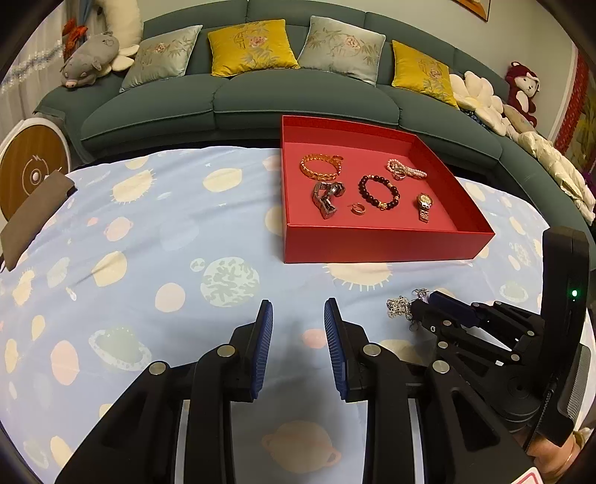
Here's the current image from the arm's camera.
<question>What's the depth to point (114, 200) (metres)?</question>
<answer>roughly 0.236 m</answer>
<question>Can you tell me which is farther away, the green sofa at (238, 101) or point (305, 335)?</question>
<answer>the green sofa at (238, 101)</answer>
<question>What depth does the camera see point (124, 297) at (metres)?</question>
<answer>roughly 0.165 m</answer>
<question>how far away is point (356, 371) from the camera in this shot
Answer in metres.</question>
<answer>roughly 0.071 m</answer>
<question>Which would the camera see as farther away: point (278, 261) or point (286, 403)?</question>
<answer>point (278, 261)</answer>
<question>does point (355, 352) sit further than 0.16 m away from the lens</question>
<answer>no</answer>
